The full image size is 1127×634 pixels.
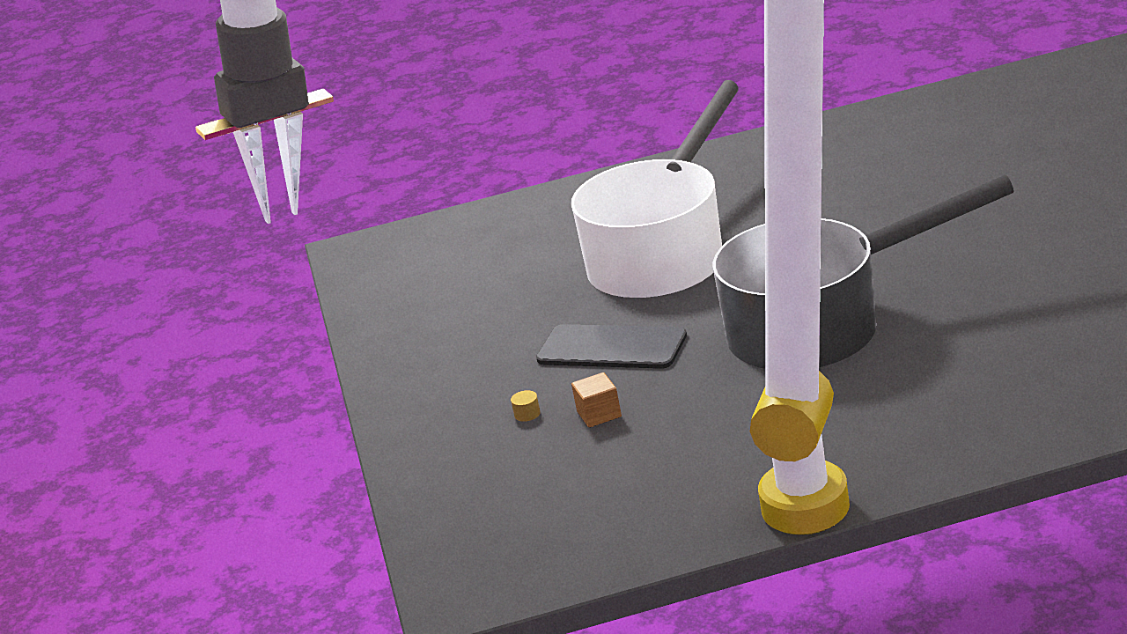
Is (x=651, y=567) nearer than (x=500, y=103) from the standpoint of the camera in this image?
Yes

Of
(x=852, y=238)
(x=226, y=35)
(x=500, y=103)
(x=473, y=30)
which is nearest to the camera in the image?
(x=226, y=35)

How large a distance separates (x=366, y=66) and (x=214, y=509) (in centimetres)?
198.8

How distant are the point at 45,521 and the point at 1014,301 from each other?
2.054 meters

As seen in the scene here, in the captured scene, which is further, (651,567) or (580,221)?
(580,221)

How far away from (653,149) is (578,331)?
2291 millimetres

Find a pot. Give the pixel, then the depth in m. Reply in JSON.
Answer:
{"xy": [647, 200], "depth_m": 2.452}

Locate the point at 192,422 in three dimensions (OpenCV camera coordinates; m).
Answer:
(-0.708, 0.201, 3.829)

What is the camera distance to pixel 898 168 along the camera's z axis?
2506 millimetres

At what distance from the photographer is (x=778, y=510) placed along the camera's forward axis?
188.0 centimetres

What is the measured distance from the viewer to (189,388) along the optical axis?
3943 mm

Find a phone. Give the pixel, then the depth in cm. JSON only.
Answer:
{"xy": [612, 346], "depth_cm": 223.5}

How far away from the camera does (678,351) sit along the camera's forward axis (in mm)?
2212

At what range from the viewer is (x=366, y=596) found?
3.250 meters

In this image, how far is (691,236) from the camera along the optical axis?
90.97 inches

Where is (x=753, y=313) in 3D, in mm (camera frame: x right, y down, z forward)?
(201, -4, 2121)

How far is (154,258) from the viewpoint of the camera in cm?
448.4

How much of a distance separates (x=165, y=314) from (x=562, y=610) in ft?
8.333

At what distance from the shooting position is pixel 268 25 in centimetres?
180.8
